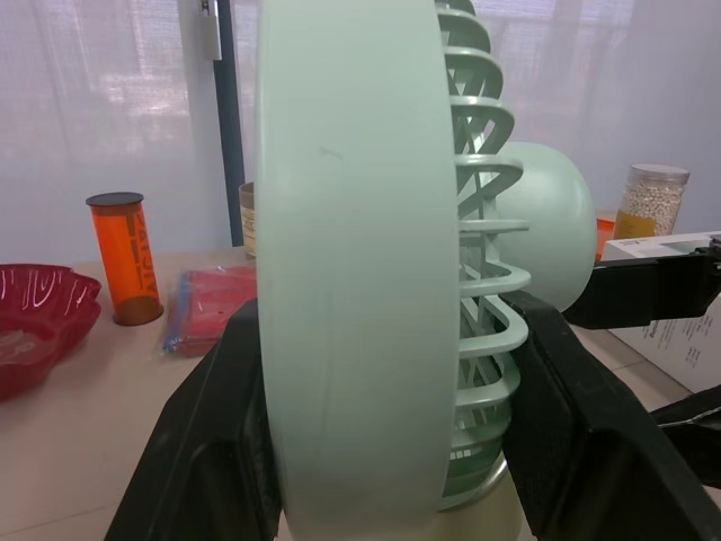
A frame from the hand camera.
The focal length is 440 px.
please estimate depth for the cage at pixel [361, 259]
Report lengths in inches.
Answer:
2.3in
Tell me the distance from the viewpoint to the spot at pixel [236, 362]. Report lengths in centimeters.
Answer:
6.6cm
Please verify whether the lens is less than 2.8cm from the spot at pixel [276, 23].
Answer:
no
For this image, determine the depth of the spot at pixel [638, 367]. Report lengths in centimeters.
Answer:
40.6cm
